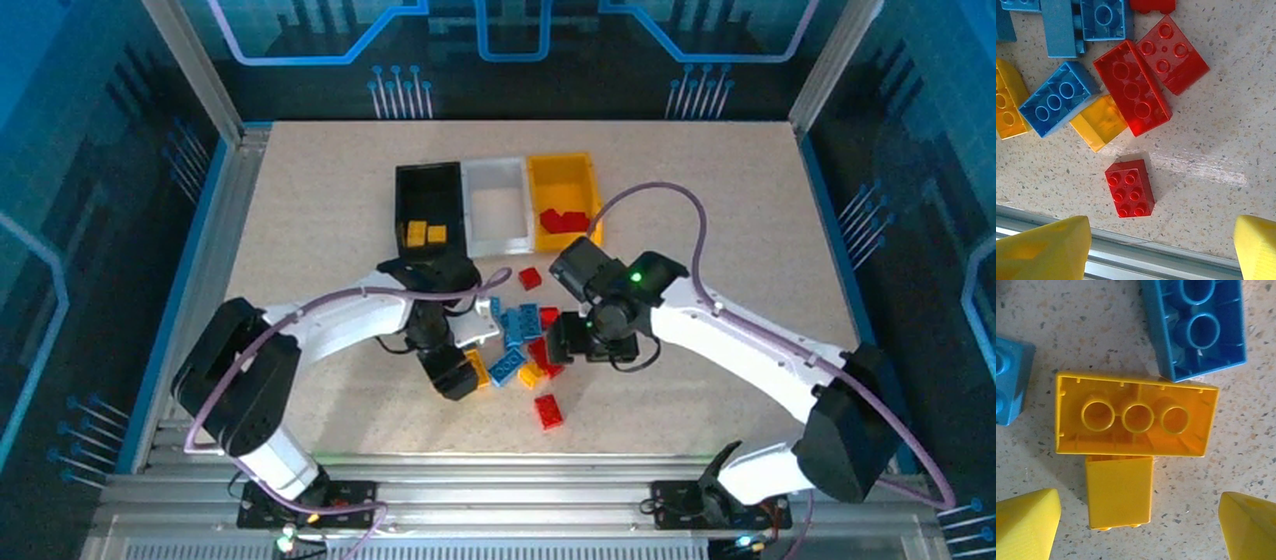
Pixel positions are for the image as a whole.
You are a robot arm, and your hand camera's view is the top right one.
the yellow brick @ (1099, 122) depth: 6.9 inches
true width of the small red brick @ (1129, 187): 1.4 inches
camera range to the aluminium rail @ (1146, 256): 9.9 inches
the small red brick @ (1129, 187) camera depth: 7.8 inches
